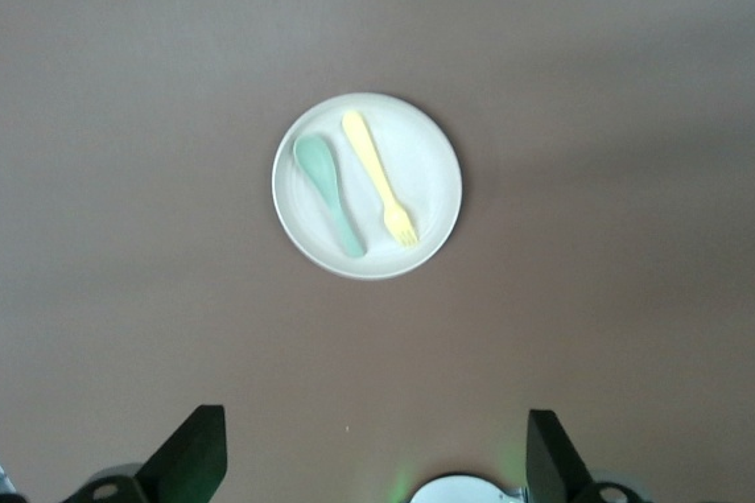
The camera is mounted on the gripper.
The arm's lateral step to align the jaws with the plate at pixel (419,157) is 2.0 cm right.
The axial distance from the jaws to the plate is 37.7 cm.
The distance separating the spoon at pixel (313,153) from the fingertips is 40.4 cm.
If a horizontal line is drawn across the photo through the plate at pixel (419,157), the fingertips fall below it.
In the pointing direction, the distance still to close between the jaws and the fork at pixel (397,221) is 39.1 cm.
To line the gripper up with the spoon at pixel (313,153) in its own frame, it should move 8.9 cm left and 12.5 cm up.
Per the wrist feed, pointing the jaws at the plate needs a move up.
